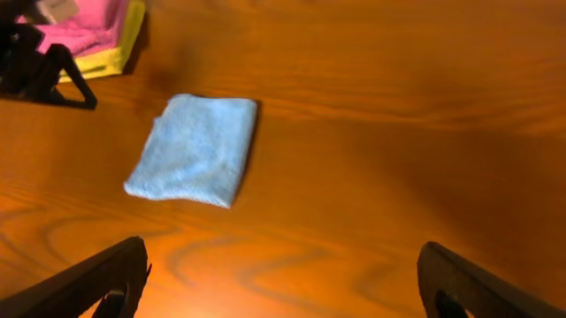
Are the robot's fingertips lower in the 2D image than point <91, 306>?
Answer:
No.
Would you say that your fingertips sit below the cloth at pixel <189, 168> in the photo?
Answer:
Yes.
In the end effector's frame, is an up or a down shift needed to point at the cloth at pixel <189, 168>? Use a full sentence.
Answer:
For pointing at the cloth at pixel <189, 168>, the required vertical shift in the gripper's frame is down.
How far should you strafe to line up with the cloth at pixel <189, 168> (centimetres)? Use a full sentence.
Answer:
The left/right displacement of the cloth at pixel <189, 168> relative to the tool tip is 12.5 centimetres left.
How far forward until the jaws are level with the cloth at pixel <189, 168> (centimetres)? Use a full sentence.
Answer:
The forward distance from the fingertips along the gripper's axis to the cloth at pixel <189, 168> is 27.5 centimetres.
